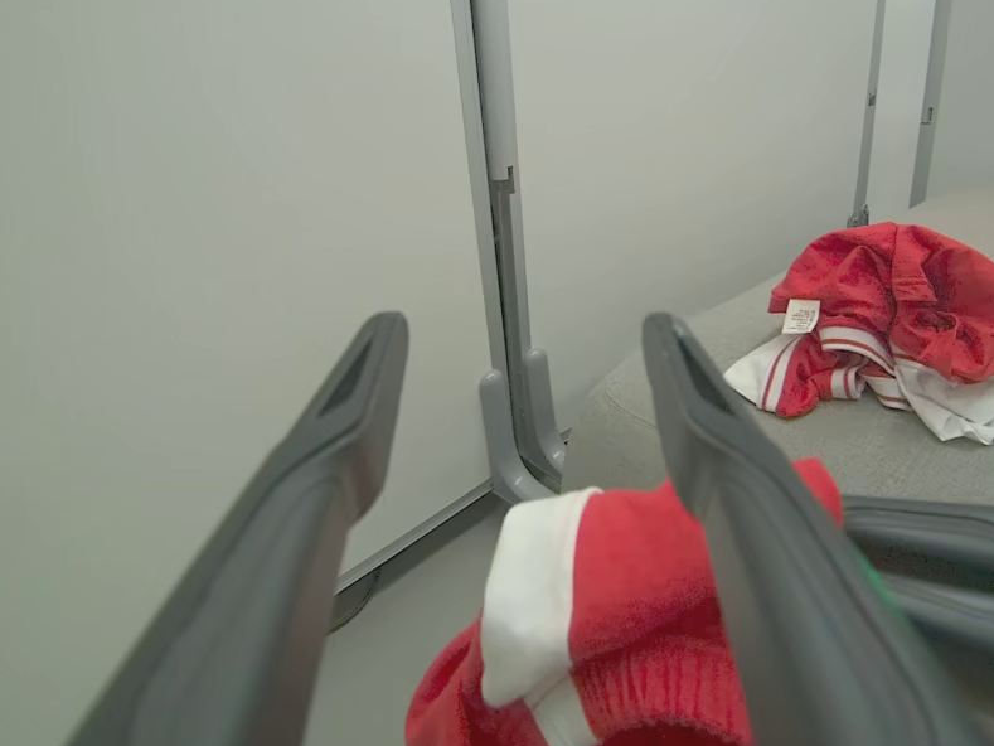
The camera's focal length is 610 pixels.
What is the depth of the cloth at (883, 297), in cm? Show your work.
Real span ~ 12.7 cm
Edges: (870, 391), (894, 224)
Span in pixels = sqrt((894 - 870)**2 + (391 - 224)**2) = 169 px
Distance = focal length * real span / span in pixels = 610 * 12.7 / 169 = 45.8 cm
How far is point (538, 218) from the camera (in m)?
0.807
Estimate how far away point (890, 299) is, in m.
0.451
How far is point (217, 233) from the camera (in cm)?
54.5
